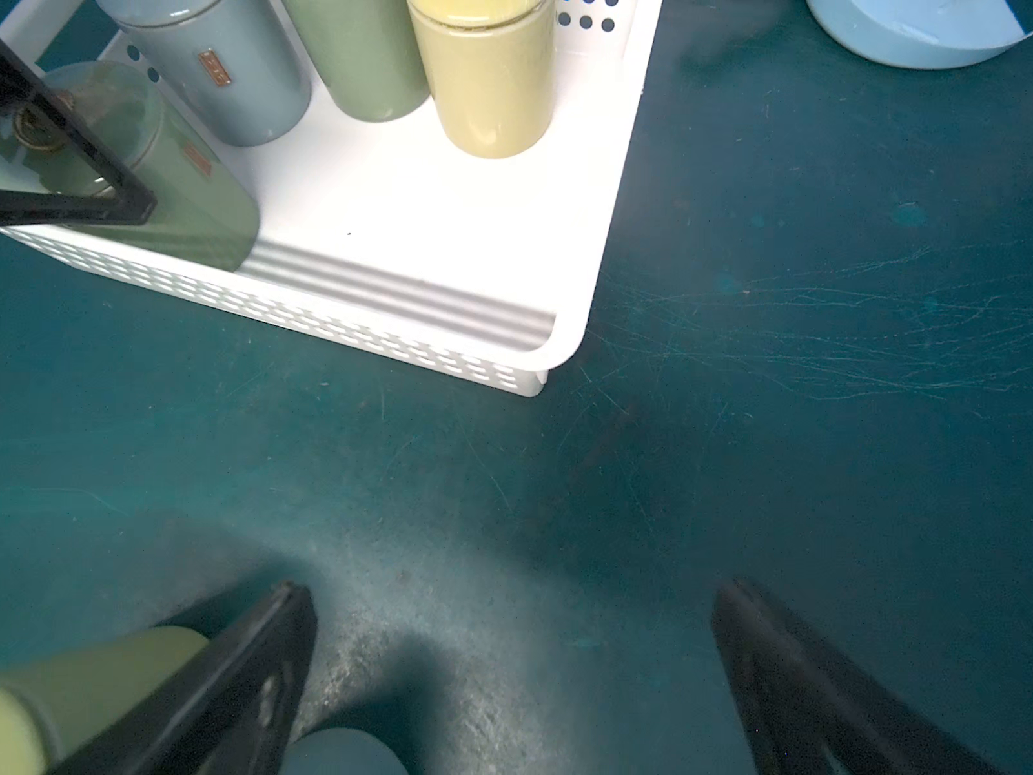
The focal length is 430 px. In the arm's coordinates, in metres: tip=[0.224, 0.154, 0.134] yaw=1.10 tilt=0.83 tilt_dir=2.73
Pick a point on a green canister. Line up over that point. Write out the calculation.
Green canister: pixel (201, 227)
Where the gripper would land: (523, 581)
Gap right in the image ≈ -0.177 m
Gap up in the image ≈ 0.167 m
Image right, in the arm's axes = (cos(yaw), sin(yaw)) = (cos(1.10), sin(1.10)) = (0.454, 0.891)
Image up, in the arm's axes = (-sin(yaw), cos(yaw)) = (-0.891, 0.454)
Move = gap right × image right + gap up × image up = -0.177 × (0.454, 0.891) + 0.167 × (-0.891, 0.454) = (-0.229, -0.082) m
New position = tip + move = (0.224, 0.154) + (-0.229, -0.082) = (-0.005, 0.072) m
Length of the move = √((-0.229)² + (-0.082)²) = 0.243 m
Already lined up (within 0.02 m)? 0.243 ≥ 0.02, so no
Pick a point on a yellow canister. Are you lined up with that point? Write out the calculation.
Yellow canister: pixel (486, 41)
Where the gripper would land: (523, 581)
Gap right in the image ≈ -0.016 m
Gap up in the image ≈ 0.236 m
Image right, in the arm's axes = (cos(yaw), sin(yaw)) = (cos(1.10), sin(1.10)) = (0.454, 0.891)
Image up, in the arm's axes = (-sin(yaw), cos(yaw)) = (-0.891, 0.454)
Move = gap right × image right + gap up × image up = -0.016 × (0.454, 0.891) + 0.236 × (-0.891, 0.454) = (-0.218, 0.093) m
New position = tip + move = (0.224, 0.154) + (-0.218, 0.093) = (0.006, 0.247) m
Length of the move = √((-0.218)² + 0.093²) = 0.237 m
Lined up (within 0.02 m)? 0.237 ≥ 0.02, so no
